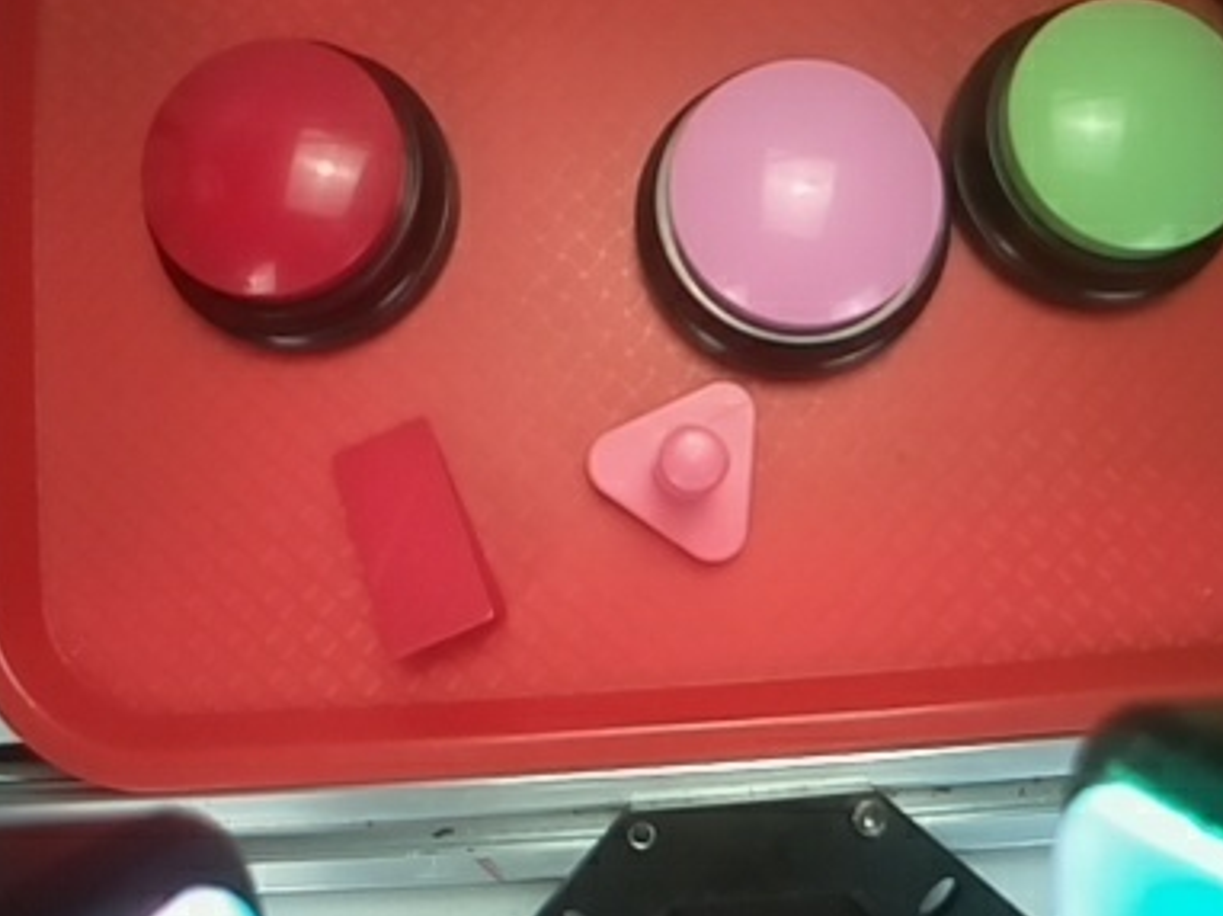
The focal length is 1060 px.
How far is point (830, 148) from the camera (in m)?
0.277
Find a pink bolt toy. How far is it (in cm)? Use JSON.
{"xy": [693, 472], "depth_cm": 28.2}
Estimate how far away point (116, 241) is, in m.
0.304
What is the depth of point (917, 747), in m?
0.287
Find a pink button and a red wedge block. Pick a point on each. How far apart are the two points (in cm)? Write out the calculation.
Pink button: at (801, 200), depth ≈ 27.5 cm
Red wedge block: at (414, 542), depth ≈ 29.0 cm
Gap in the image plane ≈ 13.8 cm
Depth gap = 29.0 - 27.5 = 1.5 cm
Distance = √(gap in the image plane² + depth gap²) = √(13.8² + 1.5²) = 13.9 cm
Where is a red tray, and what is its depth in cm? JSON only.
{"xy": [984, 581], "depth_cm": 30.0}
